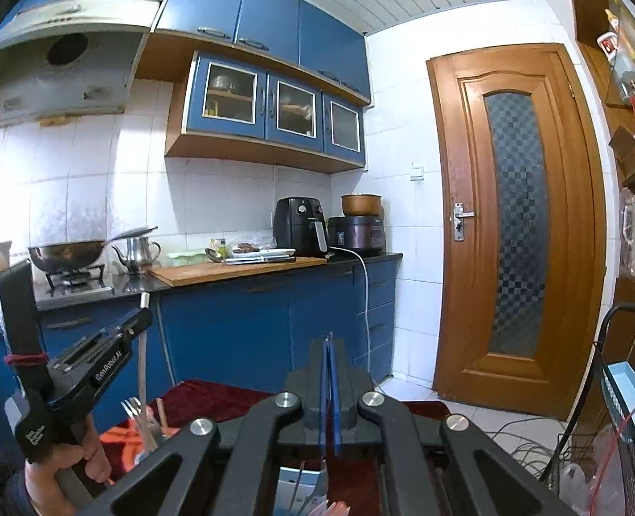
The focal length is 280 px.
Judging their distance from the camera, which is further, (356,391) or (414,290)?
(414,290)

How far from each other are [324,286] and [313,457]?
3.464 ft

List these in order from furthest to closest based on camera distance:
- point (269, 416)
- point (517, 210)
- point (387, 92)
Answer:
point (387, 92), point (517, 210), point (269, 416)

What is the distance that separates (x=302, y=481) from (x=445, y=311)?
1.243m

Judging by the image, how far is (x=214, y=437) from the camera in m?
0.059

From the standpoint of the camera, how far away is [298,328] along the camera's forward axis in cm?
103.1

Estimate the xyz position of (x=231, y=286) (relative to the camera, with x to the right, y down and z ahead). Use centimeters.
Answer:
(-27.1, 8.7, 82.9)

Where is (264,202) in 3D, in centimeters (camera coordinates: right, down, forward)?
(-29.1, -30.7, 148.0)

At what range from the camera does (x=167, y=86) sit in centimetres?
102.5

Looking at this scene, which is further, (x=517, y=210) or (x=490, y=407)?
(x=490, y=407)

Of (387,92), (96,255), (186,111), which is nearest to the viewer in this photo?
(96,255)

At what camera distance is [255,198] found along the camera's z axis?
1438 millimetres

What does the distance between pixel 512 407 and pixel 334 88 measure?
1.953 metres

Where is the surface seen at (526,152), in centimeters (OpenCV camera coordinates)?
(94.9, -50.5, 91.1)

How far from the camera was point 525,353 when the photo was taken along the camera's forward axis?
974 millimetres

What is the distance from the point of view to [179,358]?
70.4 cm

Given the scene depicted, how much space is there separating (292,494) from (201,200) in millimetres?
1276

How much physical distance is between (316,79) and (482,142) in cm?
88.6

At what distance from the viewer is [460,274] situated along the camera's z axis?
1.175 m

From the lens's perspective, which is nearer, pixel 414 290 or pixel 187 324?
pixel 187 324

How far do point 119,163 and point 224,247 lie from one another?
67.0cm

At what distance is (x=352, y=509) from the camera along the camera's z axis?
218 millimetres

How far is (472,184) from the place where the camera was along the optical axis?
110.0cm
